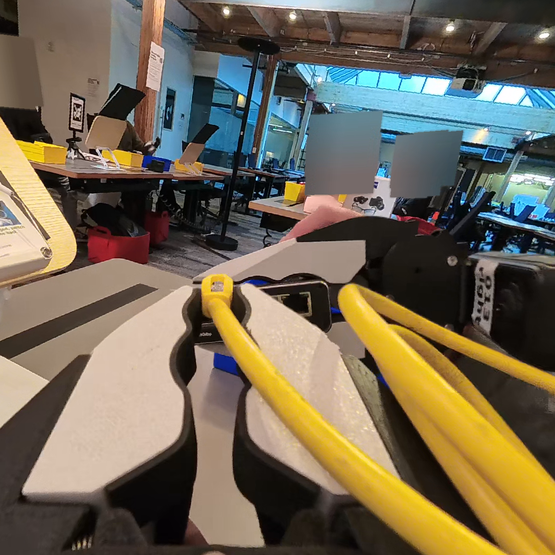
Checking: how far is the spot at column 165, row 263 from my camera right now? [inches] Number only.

126.0

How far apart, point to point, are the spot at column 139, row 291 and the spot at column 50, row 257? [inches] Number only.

16.1

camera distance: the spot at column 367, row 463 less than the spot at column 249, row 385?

yes

